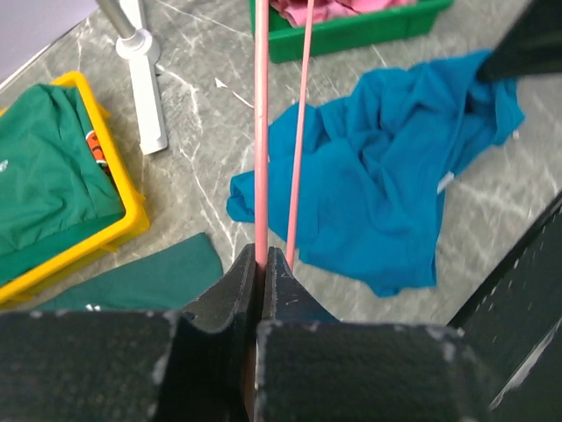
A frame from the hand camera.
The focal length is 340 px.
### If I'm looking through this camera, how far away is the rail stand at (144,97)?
47.7 centimeters or so.

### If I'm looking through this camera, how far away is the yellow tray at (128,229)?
38.2 centimeters or so.

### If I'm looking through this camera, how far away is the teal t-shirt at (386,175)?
31.8 centimeters or so.

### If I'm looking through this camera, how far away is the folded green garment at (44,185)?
41.2 centimeters or so.

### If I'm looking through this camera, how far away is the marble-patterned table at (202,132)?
46.9 centimeters or so.

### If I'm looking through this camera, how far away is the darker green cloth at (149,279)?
40.8 centimeters or so.

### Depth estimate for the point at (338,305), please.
Looks like 37.7 centimeters.

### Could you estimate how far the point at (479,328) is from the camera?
It's about 34.8 centimeters away.

